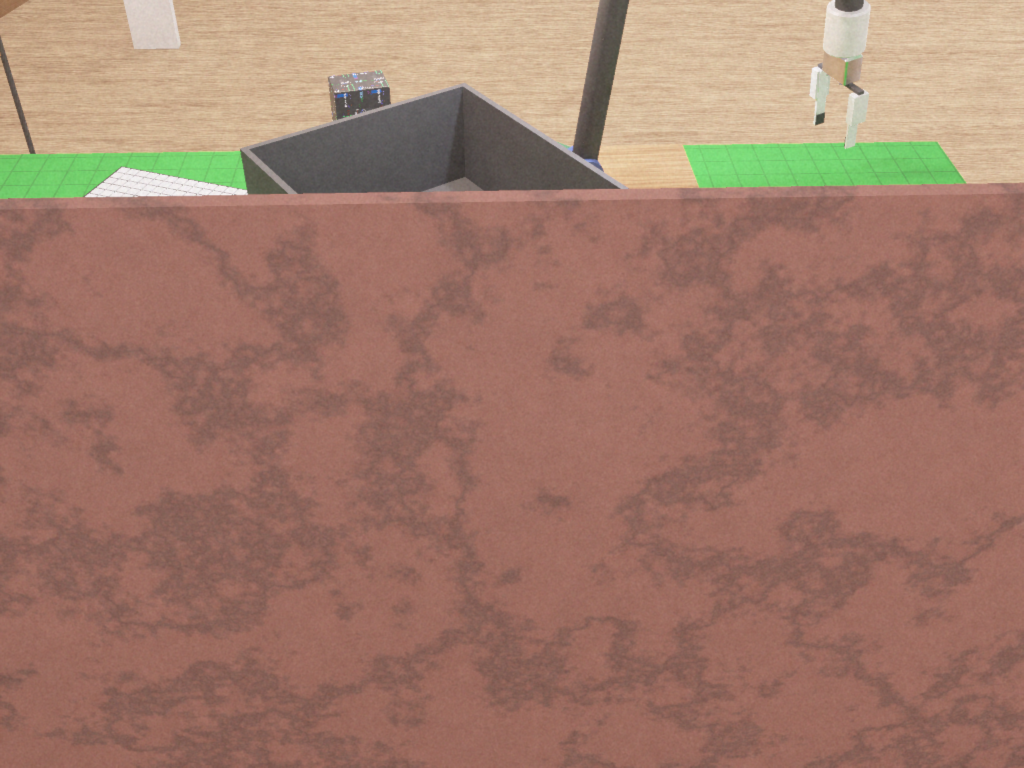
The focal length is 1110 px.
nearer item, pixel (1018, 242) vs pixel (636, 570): pixel (1018, 242)
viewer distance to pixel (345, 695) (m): 1.51
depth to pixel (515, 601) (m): 1.39
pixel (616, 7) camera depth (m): 1.58
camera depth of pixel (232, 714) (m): 1.52
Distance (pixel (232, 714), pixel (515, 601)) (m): 0.45
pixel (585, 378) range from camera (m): 1.16
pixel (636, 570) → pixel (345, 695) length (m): 0.45
